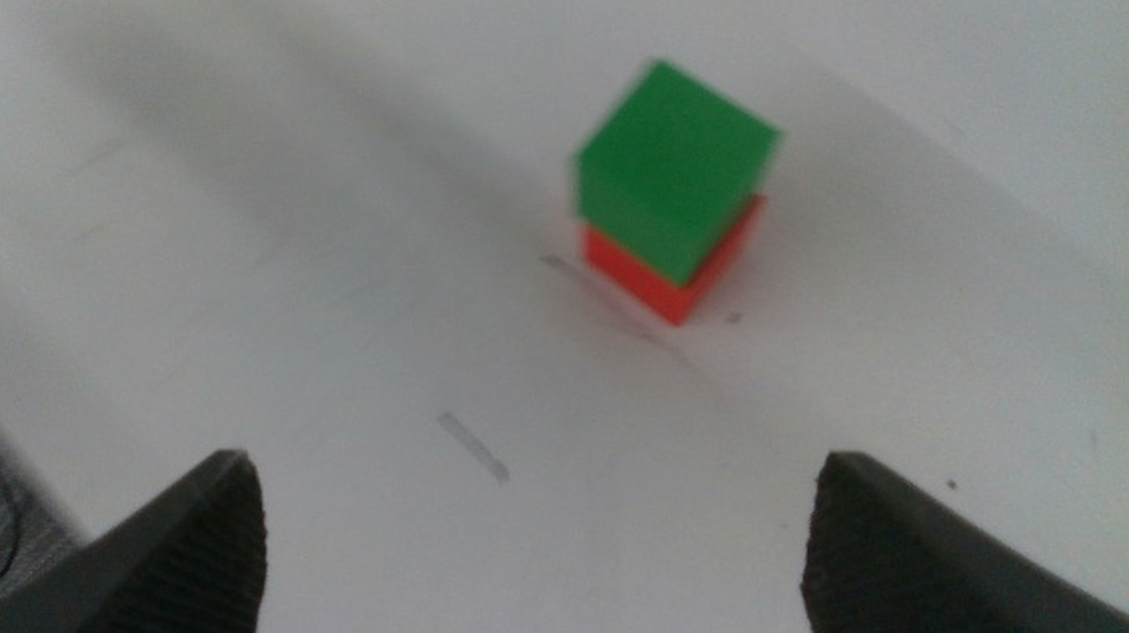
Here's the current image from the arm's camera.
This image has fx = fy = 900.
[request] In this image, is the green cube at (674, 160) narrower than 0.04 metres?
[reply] No
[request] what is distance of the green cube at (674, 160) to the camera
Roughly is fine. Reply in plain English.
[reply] The camera is 0.32 metres from the green cube at (674, 160).
